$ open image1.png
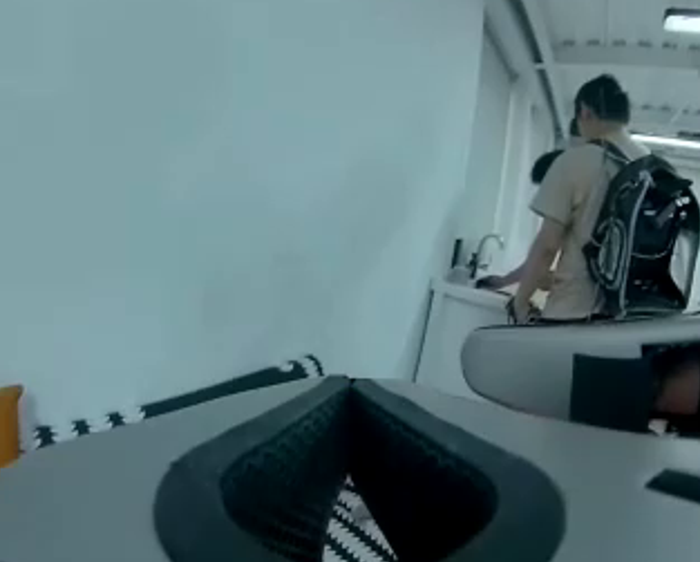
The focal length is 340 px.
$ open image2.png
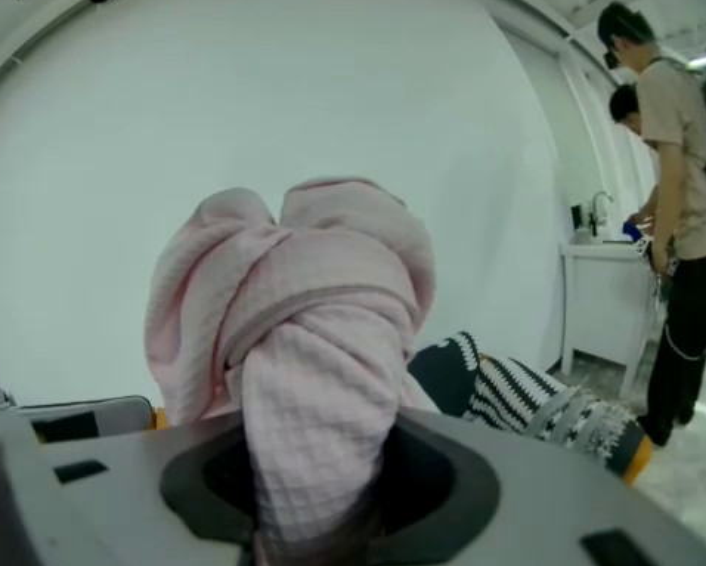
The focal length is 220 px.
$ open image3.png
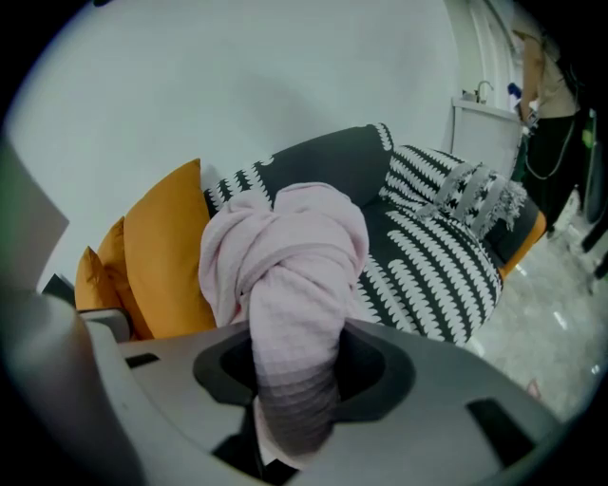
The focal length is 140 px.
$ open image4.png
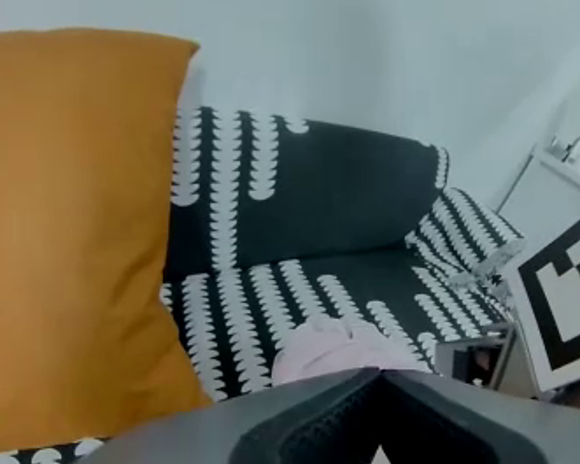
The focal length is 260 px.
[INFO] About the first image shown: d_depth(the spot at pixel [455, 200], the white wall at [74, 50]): 127.5cm
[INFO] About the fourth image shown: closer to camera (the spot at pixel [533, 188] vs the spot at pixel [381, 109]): The spot at pixel [381, 109]
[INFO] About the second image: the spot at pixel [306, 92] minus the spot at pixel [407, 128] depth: -10.1cm
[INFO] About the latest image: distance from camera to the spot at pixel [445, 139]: 70.5cm
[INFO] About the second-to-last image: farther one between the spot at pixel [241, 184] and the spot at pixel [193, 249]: The spot at pixel [241, 184]
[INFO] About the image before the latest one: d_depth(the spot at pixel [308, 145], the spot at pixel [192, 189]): 10.8cm
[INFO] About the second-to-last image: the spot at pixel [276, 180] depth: 44.2cm
